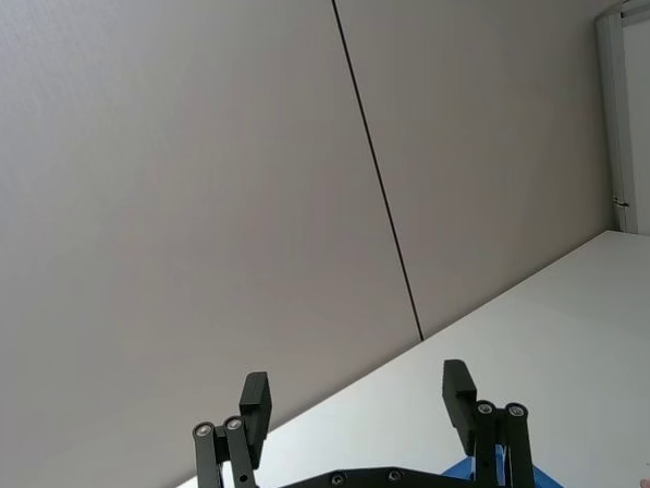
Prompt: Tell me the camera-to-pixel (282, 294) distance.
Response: 518 mm

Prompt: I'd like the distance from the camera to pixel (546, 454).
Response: 389 mm

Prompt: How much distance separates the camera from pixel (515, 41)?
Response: 599 mm

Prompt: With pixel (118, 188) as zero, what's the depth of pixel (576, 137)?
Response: 258 mm

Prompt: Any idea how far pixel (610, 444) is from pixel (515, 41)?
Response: 519 mm

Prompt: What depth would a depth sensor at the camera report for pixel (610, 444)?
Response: 379 mm

